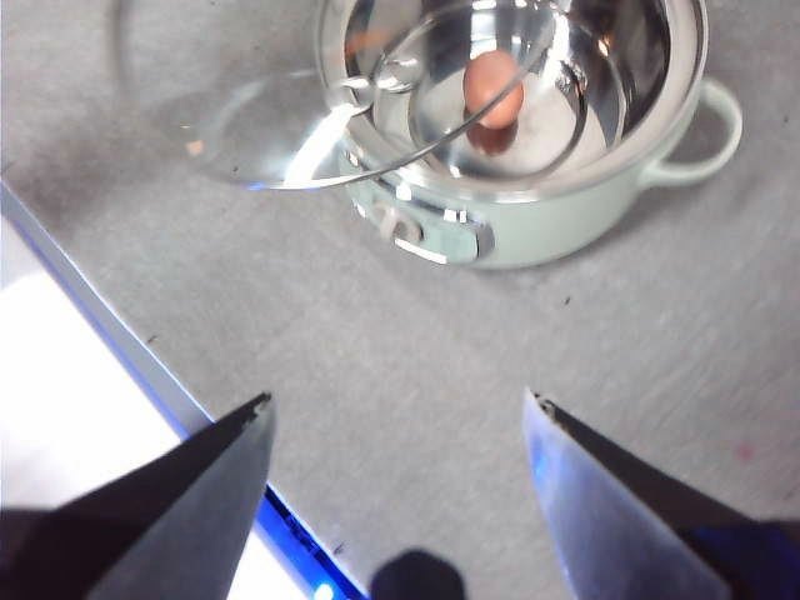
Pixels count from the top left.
Input: Suppose a toss meant for the lid at column 250, row 124 hit the brown egg at column 493, row 90 instead. Did it go wide to the right or left of the target, as seen by the camera?
1. left 2. right
Output: 2.
Input: Suppose the lid at column 250, row 124 is moved to where the brown egg at column 493, row 90 now sits. Which way does it go in the image, right or left?
1. right 2. left
Output: 1.
